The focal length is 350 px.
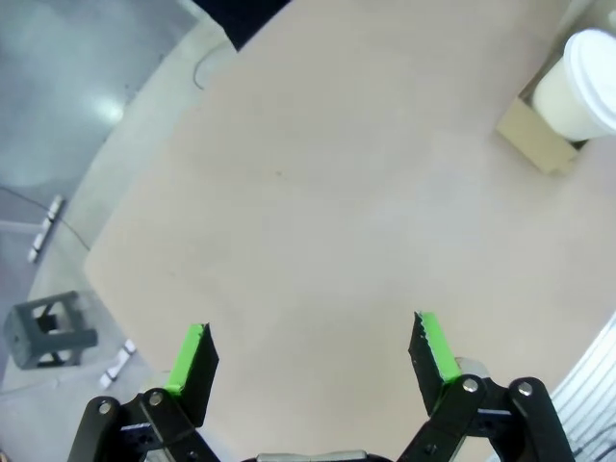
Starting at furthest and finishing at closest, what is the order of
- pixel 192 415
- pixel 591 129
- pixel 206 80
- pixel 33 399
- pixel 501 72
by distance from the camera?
pixel 33 399, pixel 206 80, pixel 501 72, pixel 591 129, pixel 192 415

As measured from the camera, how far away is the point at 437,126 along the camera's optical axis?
0.373m

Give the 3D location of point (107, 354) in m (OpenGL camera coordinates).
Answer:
(-1.061, -0.628, -1.565)

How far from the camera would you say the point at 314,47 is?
0.414m

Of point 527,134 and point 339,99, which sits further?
point 339,99

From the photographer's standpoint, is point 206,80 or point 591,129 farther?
point 206,80

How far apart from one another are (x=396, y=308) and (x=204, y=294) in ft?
0.775

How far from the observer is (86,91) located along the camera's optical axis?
1.592 m

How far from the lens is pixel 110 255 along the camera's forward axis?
472 mm

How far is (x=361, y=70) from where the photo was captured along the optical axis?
15.66 inches

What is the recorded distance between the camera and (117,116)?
5.357 ft

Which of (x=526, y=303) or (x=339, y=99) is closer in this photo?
(x=526, y=303)

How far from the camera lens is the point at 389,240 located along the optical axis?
380 mm

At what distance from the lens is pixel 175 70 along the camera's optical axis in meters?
1.529

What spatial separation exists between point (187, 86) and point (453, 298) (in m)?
1.574

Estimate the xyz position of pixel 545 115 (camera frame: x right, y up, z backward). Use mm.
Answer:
(236, 120, -276)

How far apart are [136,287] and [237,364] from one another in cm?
18.5

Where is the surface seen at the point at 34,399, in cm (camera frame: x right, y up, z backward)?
(-198.3, -118.7, -175.8)

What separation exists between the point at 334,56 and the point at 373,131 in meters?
0.118

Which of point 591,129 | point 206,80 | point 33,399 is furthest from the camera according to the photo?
point 33,399

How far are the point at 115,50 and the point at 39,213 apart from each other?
1089mm

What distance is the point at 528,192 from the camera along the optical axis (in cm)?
34.3

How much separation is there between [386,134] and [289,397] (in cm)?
33.4
